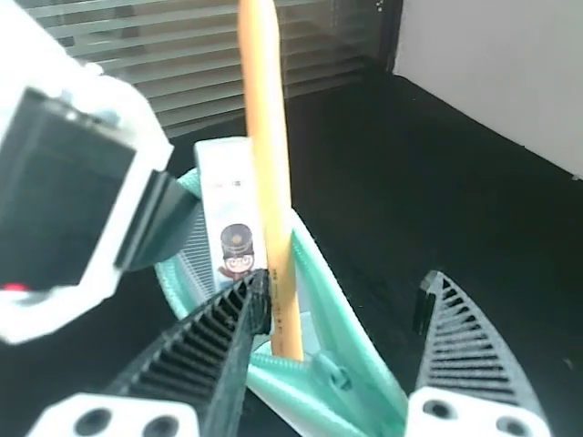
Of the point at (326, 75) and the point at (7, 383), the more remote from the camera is the point at (326, 75).
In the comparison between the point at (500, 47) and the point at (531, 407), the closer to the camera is the point at (531, 407).
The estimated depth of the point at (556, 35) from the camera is 468 mm.
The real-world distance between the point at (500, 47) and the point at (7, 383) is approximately 653 mm.
